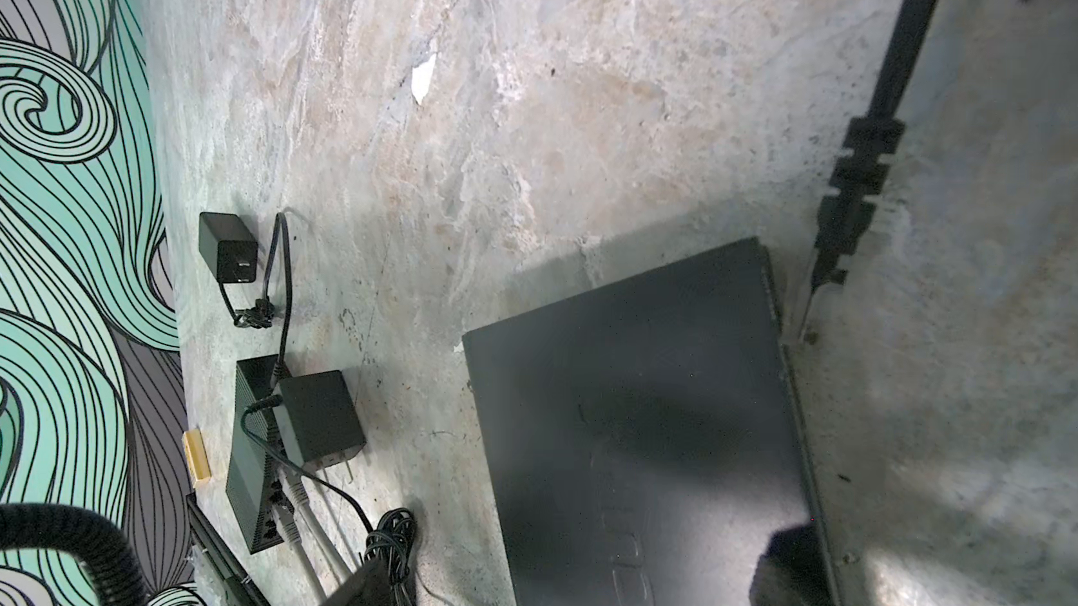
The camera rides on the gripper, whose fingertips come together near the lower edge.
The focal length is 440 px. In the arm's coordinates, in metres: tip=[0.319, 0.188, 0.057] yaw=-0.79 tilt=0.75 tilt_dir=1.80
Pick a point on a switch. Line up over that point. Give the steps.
Switch: pixel (638, 455)
Going straight down, the gripper lands at: (638, 521)
Gap right in the image ≈ 0.001 m
Gap up in the image ≈ 0.018 m
Image right, in the arm's axes = (cos(yaw), sin(yaw)) = (cos(-0.79), sin(-0.79)) = (0.704, -0.710)
Image up, in the arm's axes = (-sin(yaw), cos(yaw)) = (0.710, 0.704)
Move = gap right · image right + gap up · image up = 0.001 · (0.704, -0.710) + 0.018 · (0.710, 0.704) = (0.013, 0.012) m
New position = tip + move = (0.319, 0.188) + (0.013, 0.012) = (0.332, 0.200) m
Distance to move = √(0.013² + 0.012²) = 0.018 m
Already lined up (within 0.02 m)? 0.018 < 0.02, so yes
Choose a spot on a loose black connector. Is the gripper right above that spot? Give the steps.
Loose black connector: pixel (857, 175)
Going straight down, the gripper lands at: (638, 521)
Gap right in the image ≈ 0.044 m
Gap up in the image ≈ 0.082 m
Image right, in the arm's axes = (cos(yaw), sin(yaw)) = (cos(-0.79), sin(-0.79)) = (0.704, -0.710)
Image up, in the arm's axes = (-sin(yaw), cos(yaw)) = (0.710, 0.704)
Move = gap right · image right + gap up · image up = 0.044 · (0.704, -0.710) + 0.082 · (0.710, 0.704) = (0.089, 0.026) m
New position = tip + move = (0.319, 0.188) + (0.089, 0.026) = (0.408, 0.214) m
Distance to move = √(0.089² + 0.026²) = 0.093 m
Lined up (within 0.02 m)? 0.093 ≥ 0.02, so no
